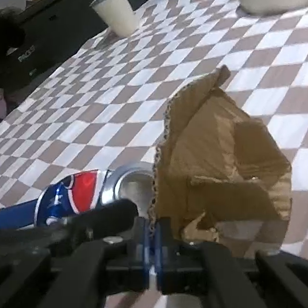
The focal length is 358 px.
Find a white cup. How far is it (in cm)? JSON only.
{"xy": [115, 10], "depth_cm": 72.1}
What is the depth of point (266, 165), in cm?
15.8
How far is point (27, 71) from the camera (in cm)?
200.0
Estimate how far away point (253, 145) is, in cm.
15.7
